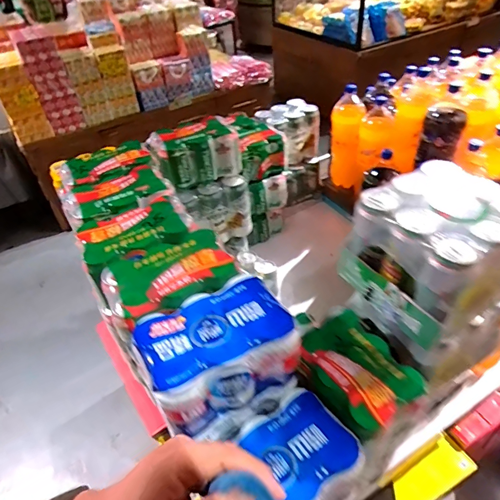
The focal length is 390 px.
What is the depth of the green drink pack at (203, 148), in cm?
97.2
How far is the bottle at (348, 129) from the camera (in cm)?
134.5
